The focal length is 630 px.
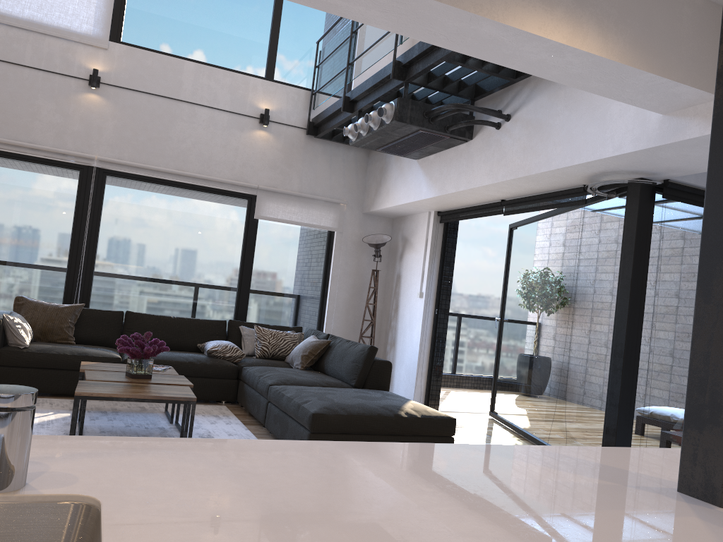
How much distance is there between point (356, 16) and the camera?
8.75ft

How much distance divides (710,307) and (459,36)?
1905 millimetres

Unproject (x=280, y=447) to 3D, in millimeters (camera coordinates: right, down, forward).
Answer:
(-160, 330, 1236)

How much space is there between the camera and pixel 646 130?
3.52 meters

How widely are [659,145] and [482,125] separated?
6.13 feet

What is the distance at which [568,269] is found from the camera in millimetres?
5170

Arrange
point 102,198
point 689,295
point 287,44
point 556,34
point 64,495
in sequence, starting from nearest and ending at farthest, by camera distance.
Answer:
1. point 64,495
2. point 556,34
3. point 689,295
4. point 102,198
5. point 287,44

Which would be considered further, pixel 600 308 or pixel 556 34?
pixel 600 308

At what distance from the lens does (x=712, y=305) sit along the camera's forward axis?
1.23m

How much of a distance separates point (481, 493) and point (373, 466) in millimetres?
211

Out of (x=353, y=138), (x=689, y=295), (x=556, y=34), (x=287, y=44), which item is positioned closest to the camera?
(x=556, y=34)

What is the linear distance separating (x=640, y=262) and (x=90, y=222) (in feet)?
16.3

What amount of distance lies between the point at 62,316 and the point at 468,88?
398 centimetres

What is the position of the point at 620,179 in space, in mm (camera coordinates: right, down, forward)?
(1671, -653, 4042)

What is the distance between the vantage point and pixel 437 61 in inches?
177

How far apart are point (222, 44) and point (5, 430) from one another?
257 inches

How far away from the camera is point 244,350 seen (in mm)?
6019

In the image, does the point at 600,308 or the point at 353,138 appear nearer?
the point at 600,308

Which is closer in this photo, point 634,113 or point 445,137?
point 634,113

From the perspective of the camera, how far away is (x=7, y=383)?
480 centimetres

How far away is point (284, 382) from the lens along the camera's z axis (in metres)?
4.69

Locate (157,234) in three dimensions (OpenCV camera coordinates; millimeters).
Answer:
(-2102, -475, 6459)

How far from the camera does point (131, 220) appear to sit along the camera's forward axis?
6359 mm
